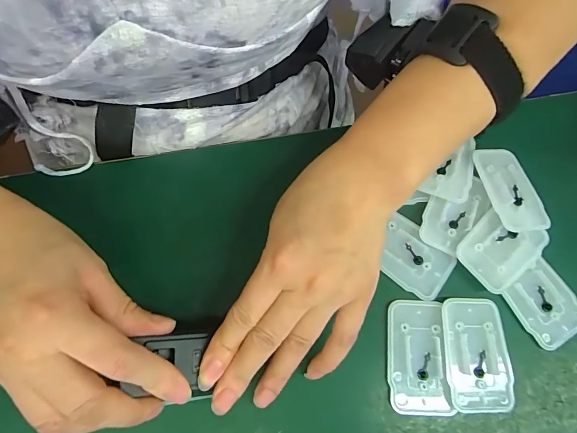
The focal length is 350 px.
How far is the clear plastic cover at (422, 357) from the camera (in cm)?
23.1
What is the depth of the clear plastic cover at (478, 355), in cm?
23.0
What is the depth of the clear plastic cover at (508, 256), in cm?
24.9
